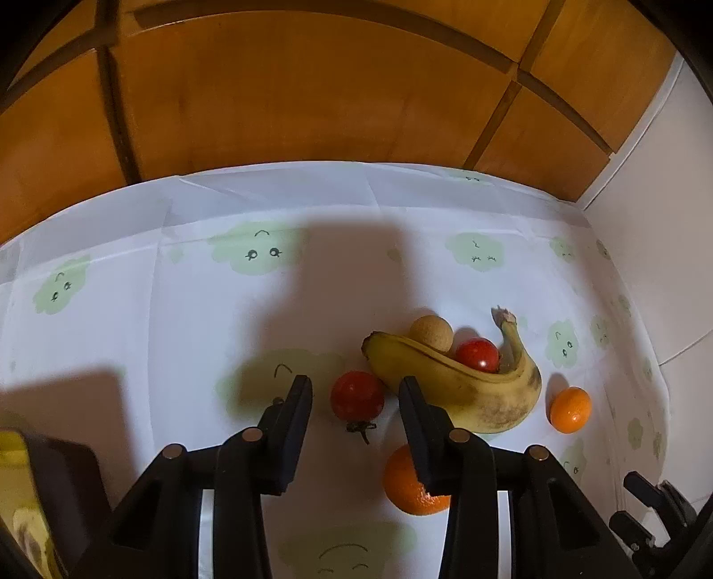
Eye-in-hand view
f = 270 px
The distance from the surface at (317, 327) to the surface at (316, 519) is 0.11 meters.
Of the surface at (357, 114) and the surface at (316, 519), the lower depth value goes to the surface at (316, 519).
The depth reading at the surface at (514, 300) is 0.21 meters.
